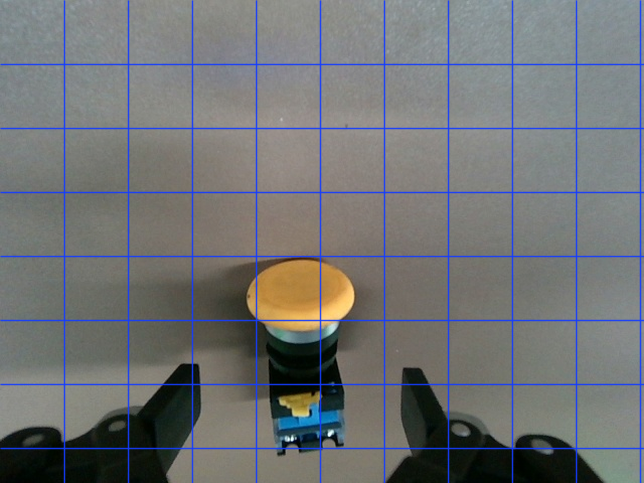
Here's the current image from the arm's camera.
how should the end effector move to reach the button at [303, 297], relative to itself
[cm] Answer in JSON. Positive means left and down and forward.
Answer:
{"left_cm": 0, "down_cm": -5, "forward_cm": -2}
